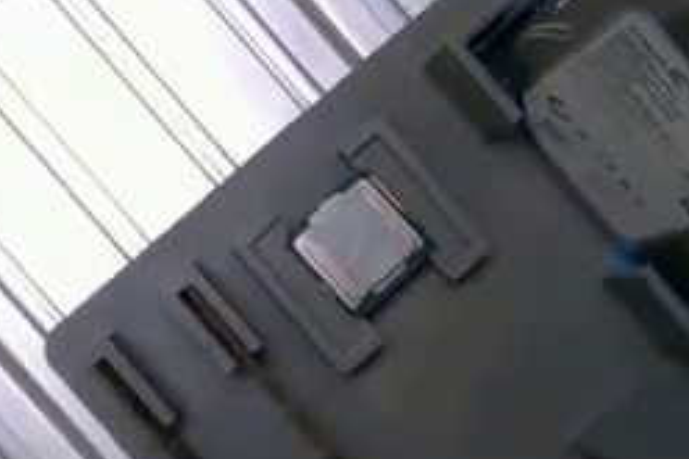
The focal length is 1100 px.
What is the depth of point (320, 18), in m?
0.374
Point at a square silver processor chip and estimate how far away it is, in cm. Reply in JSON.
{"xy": [362, 246], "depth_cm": 35.9}
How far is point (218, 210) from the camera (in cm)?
36.9
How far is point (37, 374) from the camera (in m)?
0.378
